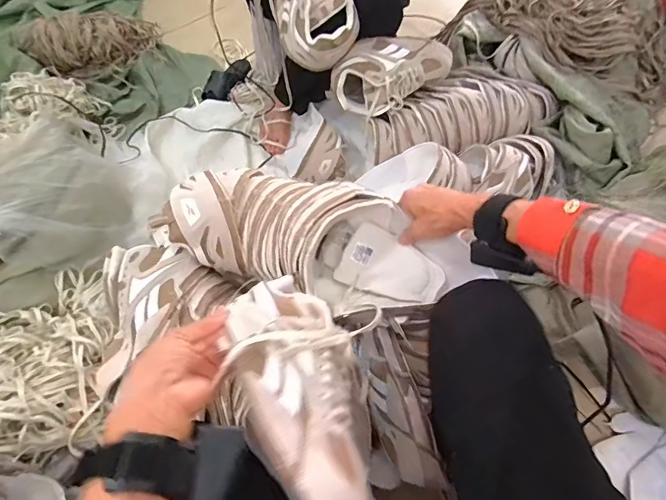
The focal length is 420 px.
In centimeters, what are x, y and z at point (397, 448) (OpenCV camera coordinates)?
(9.1, 27.8, 58.3)

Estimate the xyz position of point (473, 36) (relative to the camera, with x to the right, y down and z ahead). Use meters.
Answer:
(0.361, -0.547, 1.060)

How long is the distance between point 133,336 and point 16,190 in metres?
0.553

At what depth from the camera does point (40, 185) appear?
895 mm

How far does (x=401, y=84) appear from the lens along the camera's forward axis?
3.050 ft

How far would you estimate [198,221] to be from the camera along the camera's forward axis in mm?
550

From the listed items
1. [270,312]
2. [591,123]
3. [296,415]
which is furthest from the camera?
[591,123]

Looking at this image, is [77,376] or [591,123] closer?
[77,376]

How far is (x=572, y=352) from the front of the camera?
79.3cm

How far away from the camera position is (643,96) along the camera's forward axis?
1118mm

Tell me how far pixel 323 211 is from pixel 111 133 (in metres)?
1.058

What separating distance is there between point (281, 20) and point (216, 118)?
1.195 ft

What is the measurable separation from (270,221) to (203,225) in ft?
0.280

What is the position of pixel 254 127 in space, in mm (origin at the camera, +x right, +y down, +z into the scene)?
(-224, -350, 1206)

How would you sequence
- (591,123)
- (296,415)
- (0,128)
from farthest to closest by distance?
(0,128)
(591,123)
(296,415)

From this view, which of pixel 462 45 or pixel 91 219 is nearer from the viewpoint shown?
pixel 91 219

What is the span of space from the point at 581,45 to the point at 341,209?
3.071 feet

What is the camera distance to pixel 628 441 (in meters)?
0.709

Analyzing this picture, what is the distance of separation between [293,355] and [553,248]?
24.0cm

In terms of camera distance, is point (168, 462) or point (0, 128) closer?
point (168, 462)

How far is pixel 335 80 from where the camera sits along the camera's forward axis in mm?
912

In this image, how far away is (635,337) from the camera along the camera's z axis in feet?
1.008

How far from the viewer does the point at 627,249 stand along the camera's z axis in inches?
11.44
